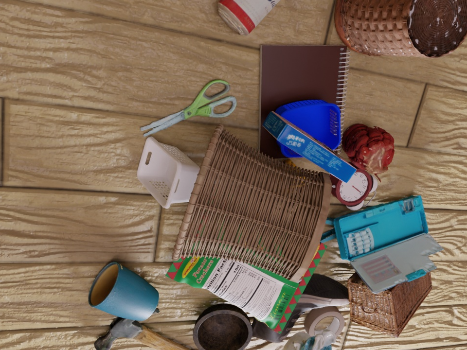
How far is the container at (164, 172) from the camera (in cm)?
74.5
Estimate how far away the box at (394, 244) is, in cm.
96.0
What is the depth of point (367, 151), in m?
0.83
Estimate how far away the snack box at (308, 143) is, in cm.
74.6
